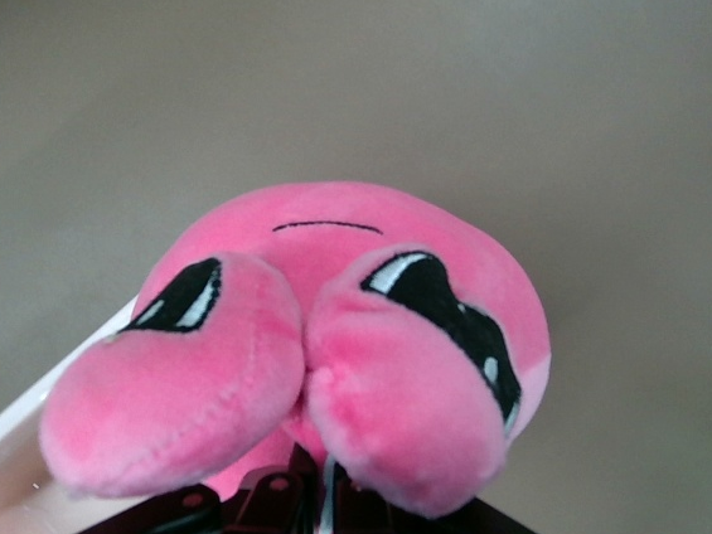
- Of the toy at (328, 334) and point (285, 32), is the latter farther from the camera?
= yep
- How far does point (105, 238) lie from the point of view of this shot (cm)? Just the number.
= 44.6
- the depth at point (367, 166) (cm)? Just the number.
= 45.9
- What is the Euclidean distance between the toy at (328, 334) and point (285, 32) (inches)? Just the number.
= 16.4
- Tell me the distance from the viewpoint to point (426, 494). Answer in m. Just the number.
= 0.098
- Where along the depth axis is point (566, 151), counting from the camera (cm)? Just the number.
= 46.9
